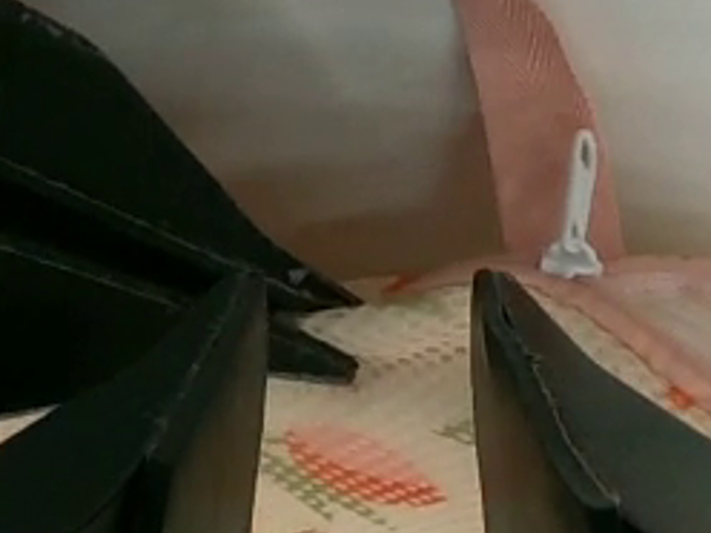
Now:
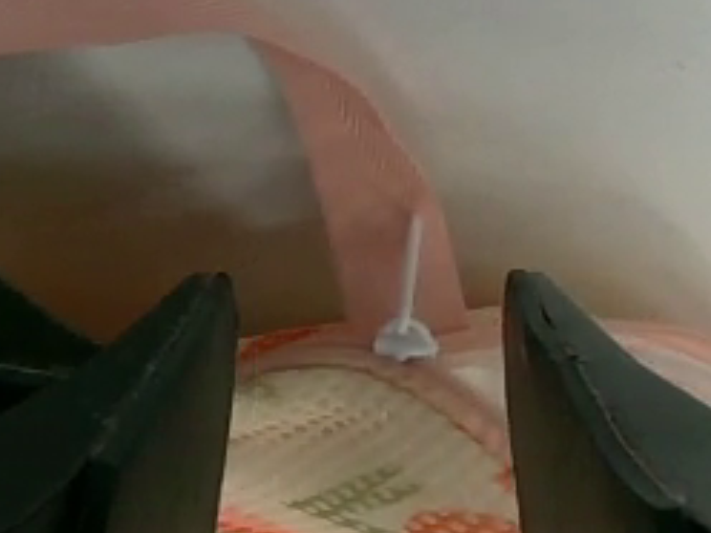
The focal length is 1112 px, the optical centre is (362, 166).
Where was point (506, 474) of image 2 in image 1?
hidden
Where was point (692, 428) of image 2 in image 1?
on the gripper
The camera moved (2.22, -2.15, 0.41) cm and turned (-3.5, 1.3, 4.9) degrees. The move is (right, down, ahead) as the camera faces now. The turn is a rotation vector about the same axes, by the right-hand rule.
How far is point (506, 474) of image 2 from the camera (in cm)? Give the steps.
Match in image 1: hidden, so can't triangulate
Depth ≈ 18.0 cm
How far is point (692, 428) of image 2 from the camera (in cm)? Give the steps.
Match in image 1: it moves with the camera, so can't triangulate
Depth ≈ 9.0 cm
